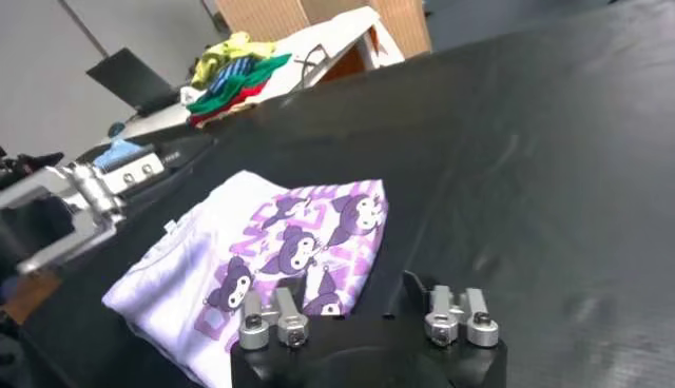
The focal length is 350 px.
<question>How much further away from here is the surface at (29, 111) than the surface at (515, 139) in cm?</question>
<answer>221.6 cm</answer>
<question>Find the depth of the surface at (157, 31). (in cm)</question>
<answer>335.8 cm</answer>
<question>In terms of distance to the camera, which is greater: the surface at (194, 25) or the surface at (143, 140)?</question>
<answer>The surface at (194, 25)</answer>
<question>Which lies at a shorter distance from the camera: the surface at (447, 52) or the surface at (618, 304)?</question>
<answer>The surface at (618, 304)</answer>
